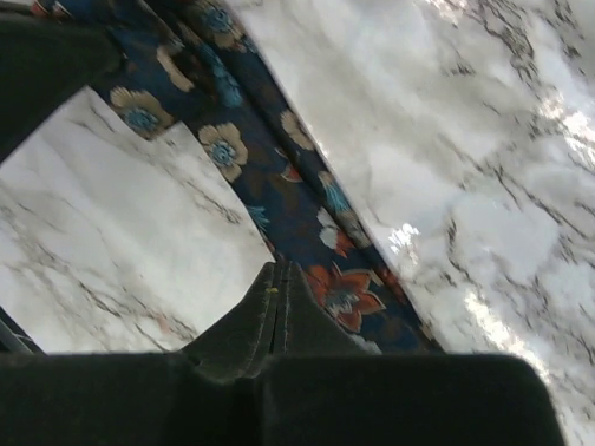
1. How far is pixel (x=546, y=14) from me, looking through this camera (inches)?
Roughly 6.1 inches
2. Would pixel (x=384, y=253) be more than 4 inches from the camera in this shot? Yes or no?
Yes
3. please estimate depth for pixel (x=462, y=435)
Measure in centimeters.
Roughly 3.0 centimeters
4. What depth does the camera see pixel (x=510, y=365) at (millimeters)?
Roughly 34 millimeters
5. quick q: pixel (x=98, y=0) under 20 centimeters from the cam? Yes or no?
Yes
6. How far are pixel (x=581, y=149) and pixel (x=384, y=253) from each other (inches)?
Roughly 3.3 inches
